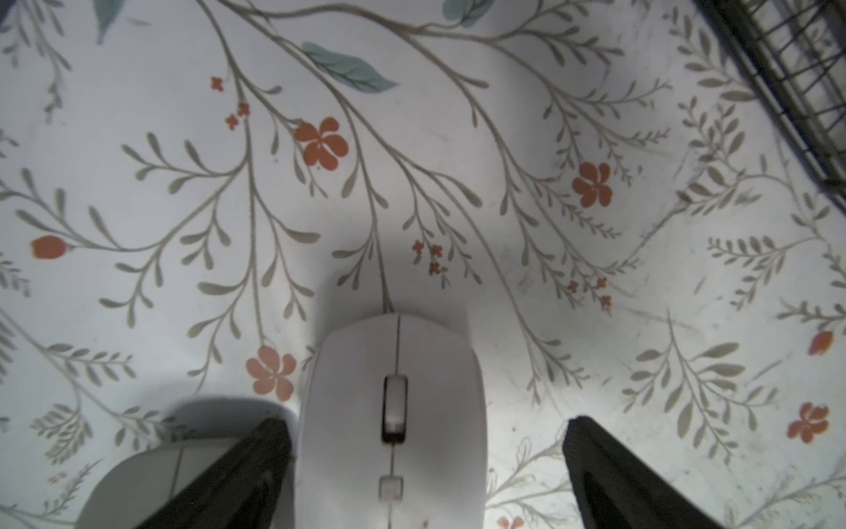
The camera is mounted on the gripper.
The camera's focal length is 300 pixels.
Query: Which way should the black rack @ <756, 28> slide to get farther from the centre of the photo, left or right?
Result: right
Query: After spinning the image half a turn, is the black rack @ <756, 28> on the left-hand side?
Result: yes
